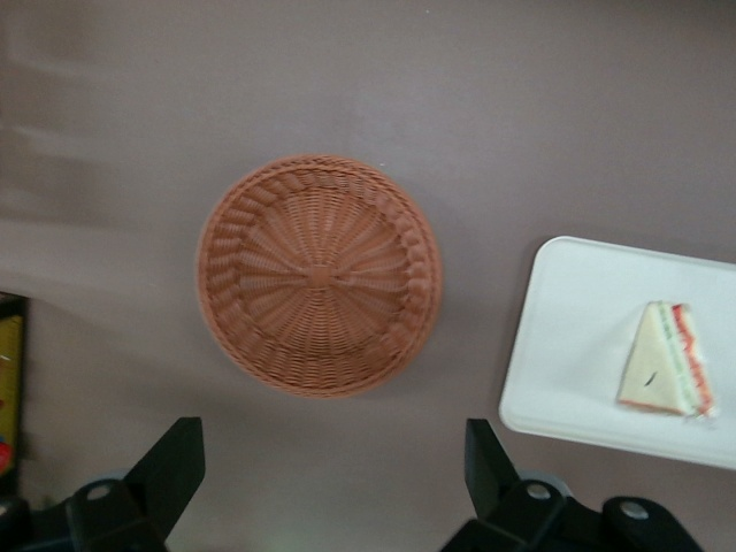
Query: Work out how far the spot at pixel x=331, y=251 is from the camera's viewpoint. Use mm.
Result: The depth is 561 mm.
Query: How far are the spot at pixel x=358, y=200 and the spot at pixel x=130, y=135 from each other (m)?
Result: I get 0.302 m.
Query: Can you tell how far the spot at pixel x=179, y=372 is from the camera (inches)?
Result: The depth is 24.3 in.
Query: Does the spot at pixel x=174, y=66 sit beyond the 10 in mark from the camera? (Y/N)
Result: Y
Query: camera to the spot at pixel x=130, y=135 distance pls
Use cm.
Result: I'd say 56.2 cm.
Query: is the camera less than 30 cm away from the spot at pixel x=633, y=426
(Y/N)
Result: N
